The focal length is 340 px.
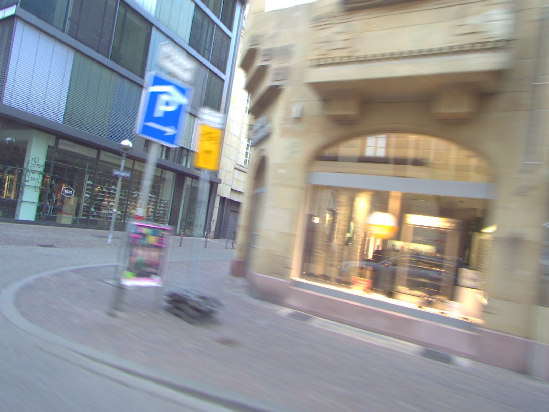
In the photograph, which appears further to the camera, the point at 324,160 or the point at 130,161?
the point at 130,161

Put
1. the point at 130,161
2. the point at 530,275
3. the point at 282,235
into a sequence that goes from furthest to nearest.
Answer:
the point at 130,161 > the point at 282,235 > the point at 530,275

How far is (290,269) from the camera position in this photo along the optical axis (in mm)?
6510

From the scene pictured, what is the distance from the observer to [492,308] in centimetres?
502

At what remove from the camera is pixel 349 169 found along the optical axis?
8.43 metres

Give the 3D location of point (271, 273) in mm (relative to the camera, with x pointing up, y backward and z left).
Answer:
(-1289, -6673, 69)

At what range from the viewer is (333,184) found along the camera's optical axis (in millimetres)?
6542

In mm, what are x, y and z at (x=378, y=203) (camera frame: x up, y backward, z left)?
(111, -14109, -4260)

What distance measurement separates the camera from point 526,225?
500 centimetres

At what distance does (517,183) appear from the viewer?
510 centimetres

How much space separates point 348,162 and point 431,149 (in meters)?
2.45

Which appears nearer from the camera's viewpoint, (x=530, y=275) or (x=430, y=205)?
(x=530, y=275)

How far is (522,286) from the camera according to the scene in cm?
491

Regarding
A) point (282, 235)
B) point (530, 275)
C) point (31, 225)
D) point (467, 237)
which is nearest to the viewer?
point (530, 275)

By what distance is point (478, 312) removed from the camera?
5.79 meters

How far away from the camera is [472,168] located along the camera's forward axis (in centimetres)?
798

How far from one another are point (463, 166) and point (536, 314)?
3.92 meters

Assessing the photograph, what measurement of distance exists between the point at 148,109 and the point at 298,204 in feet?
10.6

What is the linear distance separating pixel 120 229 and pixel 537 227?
17.4 metres

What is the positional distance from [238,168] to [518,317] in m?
23.2

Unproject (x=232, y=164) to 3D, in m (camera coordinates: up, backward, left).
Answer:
(3.03, -25.79, 3.24)

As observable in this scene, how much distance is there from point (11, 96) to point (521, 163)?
1578cm

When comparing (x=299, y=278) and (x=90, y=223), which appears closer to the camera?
(x=299, y=278)
